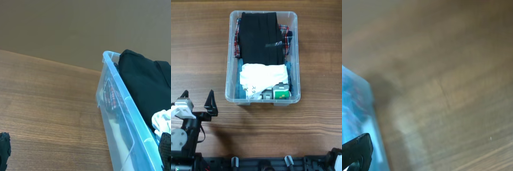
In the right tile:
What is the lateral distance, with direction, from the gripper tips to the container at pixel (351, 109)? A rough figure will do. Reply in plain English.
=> About 216 mm to the left, I think.
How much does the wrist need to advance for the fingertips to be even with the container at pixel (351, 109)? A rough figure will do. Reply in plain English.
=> I'd say 209 mm.
